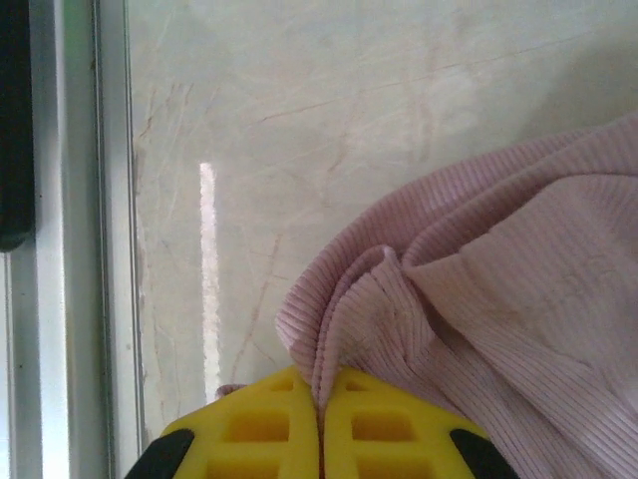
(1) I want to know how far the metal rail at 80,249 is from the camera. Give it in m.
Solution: About 0.116 m
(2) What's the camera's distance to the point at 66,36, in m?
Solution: About 0.115 m
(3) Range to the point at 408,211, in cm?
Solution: About 10.1 cm
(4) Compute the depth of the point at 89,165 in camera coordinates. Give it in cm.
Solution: About 11.6 cm
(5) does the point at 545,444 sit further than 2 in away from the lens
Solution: Yes
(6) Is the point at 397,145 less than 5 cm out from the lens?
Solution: No
